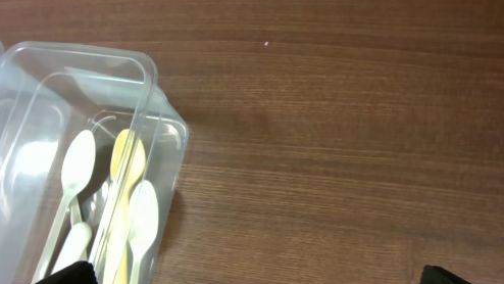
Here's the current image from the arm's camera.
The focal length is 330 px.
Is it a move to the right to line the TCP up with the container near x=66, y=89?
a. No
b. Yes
a
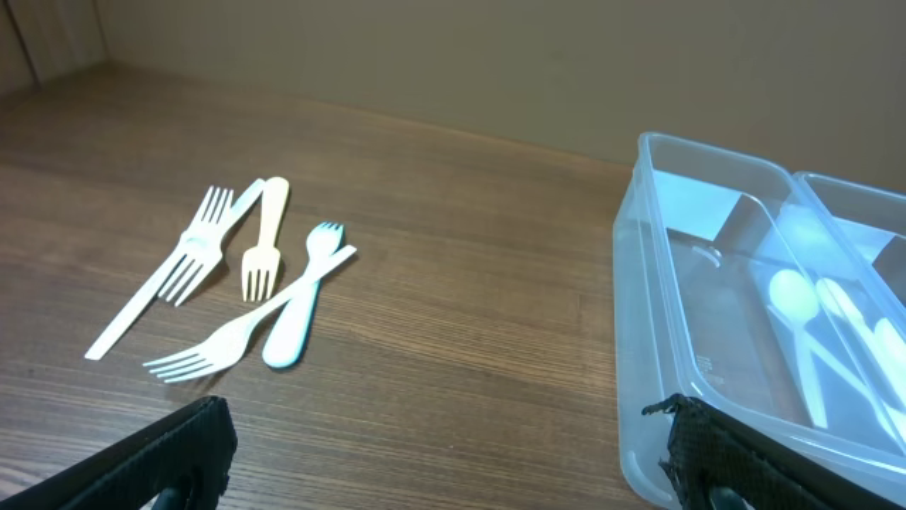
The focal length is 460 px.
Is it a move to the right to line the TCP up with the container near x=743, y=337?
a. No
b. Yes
b
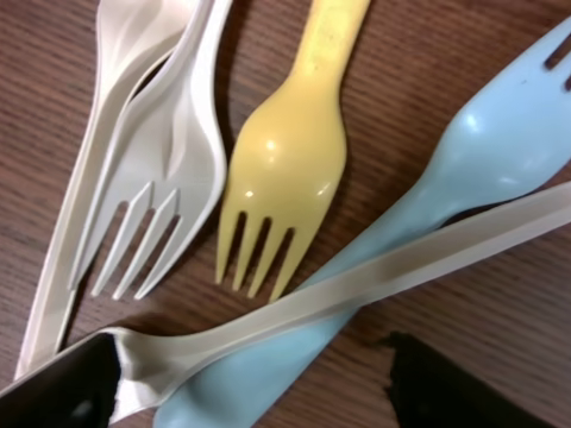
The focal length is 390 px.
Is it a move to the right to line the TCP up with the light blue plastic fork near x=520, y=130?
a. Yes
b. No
a
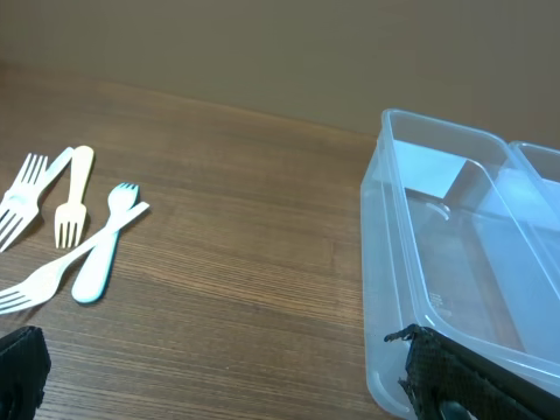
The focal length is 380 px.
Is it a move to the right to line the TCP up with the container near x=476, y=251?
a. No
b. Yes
b
